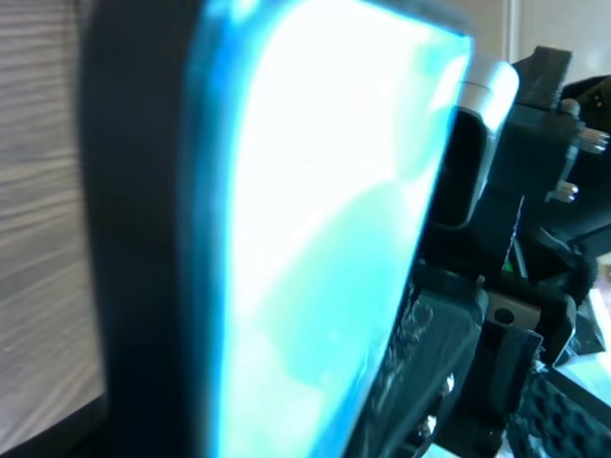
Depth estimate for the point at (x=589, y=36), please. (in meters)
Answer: 0.748
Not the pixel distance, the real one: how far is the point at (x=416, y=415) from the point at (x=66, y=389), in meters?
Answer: 0.326
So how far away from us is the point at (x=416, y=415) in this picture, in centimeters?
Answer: 9.4
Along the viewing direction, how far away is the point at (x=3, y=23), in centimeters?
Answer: 29.3
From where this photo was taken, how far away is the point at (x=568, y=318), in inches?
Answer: 4.8
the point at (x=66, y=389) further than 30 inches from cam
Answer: no
